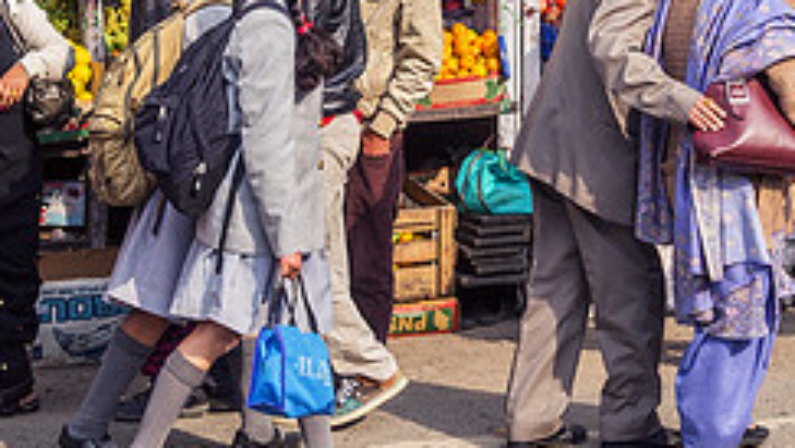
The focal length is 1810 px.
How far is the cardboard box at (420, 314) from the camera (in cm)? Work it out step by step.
Opposite edges: (390, 319), (459, 314)
True span ≈ 32.3 cm
Apparent span = √((459 − 390)² + (319 − 314)²) = 69 px
Depth = focal length × true span ÷ apparent span = 1810 × 32.3 ÷ 69 = 847.3 cm
